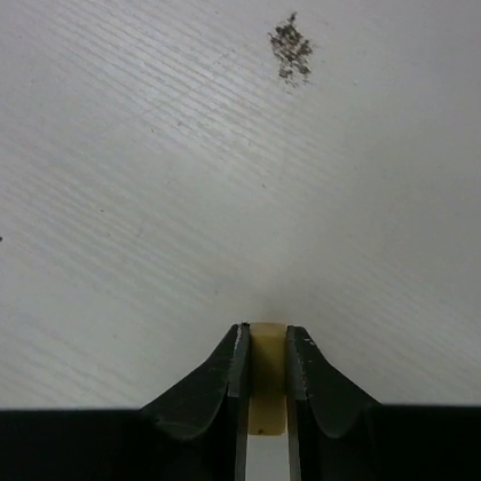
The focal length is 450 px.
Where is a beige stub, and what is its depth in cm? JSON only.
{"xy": [267, 407], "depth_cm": 13.9}
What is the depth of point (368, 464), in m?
0.04
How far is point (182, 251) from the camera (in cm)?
16.2
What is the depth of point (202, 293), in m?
0.16
